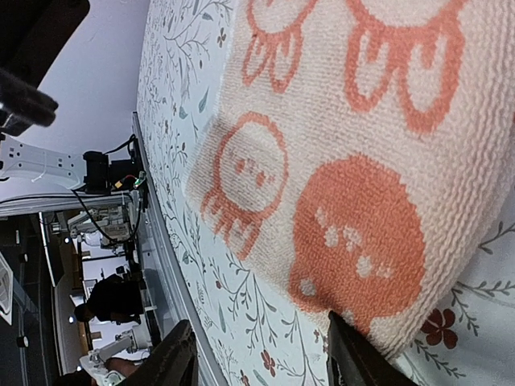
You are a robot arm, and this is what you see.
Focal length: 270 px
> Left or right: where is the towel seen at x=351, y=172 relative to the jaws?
right
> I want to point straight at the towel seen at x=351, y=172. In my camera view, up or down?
up
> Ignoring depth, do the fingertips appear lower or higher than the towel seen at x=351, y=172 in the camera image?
lower
